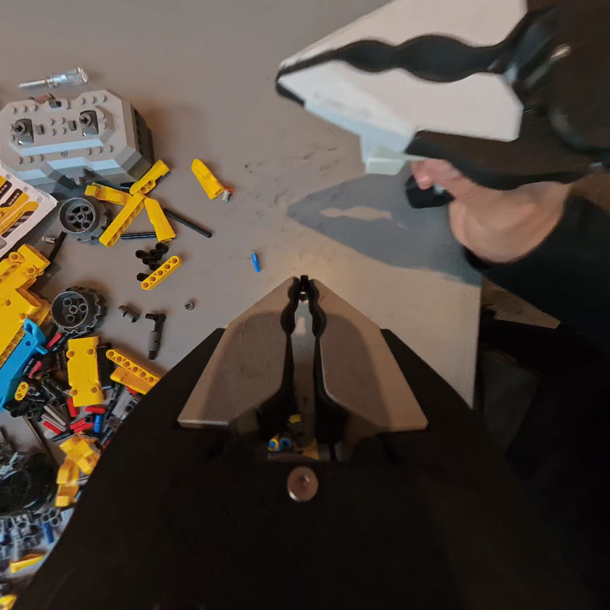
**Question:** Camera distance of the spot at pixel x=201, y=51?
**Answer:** Around 9.3 inches.

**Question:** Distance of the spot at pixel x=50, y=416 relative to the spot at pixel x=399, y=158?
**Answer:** My estimate is 12.9 inches.

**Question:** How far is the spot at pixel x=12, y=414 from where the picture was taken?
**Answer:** 8.4 inches from the camera.

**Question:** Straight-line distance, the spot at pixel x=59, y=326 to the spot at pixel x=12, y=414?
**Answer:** About 3.3 inches, straight-line.

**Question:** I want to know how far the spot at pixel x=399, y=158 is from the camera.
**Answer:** It's 5.5 inches away.

